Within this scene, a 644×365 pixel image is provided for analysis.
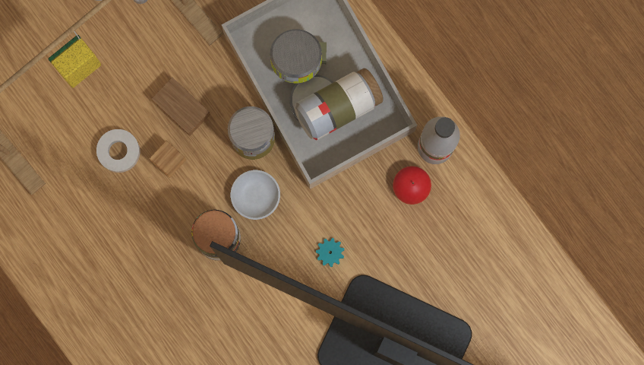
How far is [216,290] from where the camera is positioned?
9.602 ft

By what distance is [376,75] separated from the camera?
296.4 cm

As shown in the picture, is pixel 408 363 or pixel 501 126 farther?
pixel 501 126

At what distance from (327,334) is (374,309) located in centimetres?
8.7

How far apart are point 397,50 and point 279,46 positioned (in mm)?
210

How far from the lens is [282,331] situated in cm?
291.9

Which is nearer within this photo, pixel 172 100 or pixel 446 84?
pixel 172 100

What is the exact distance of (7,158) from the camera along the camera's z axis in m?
2.938

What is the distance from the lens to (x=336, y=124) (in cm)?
286.2

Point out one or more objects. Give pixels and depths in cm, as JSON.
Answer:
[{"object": "can", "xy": [251, 132], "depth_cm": 284.5}]

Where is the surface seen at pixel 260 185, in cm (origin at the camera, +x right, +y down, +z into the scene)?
(-10.3, 0.4, 294.2)

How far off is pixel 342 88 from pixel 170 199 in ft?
1.138

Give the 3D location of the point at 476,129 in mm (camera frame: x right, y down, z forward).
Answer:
(330, -113, 3776)

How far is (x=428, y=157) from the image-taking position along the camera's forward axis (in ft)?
9.471

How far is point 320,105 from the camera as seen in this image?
284.9 centimetres

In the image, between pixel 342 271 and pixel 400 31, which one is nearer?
pixel 342 271

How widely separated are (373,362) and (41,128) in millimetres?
676

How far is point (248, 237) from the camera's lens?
2.936 meters
